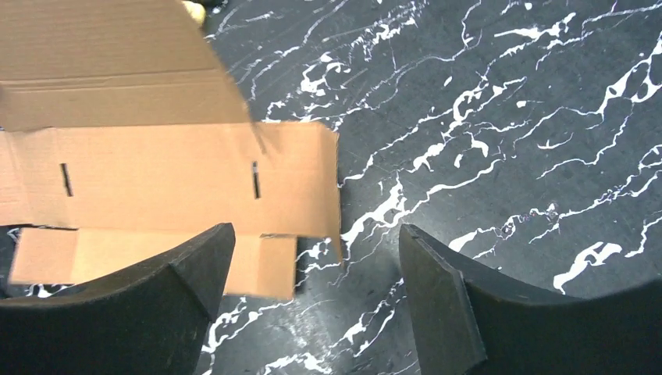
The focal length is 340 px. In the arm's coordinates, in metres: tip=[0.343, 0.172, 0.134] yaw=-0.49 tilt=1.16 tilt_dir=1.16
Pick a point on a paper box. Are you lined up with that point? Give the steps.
Paper box: at (141, 162)
Where the gripper would land, going straight down: (345, 255)
Gap right in the image ≈ -0.160 m
Gap up in the image ≈ 0.075 m
Image right, in the arm's axes = (cos(yaw), sin(yaw)) = (cos(-0.49), sin(-0.49)) = (0.882, -0.471)
Image up, in the arm's axes = (-sin(yaw), cos(yaw)) = (0.471, 0.882)
Move = gap right × image right + gap up × image up = -0.160 × (0.882, -0.471) + 0.075 × (0.471, 0.882) = (-0.106, 0.142) m
Goal = tip + move = (0.343, 0.172) + (-0.106, 0.142) = (0.237, 0.314) m
Distance to move = √((-0.106)² + 0.142²) = 0.177 m
Lined up (within 0.02 m)? 0.177 ≥ 0.02, so no
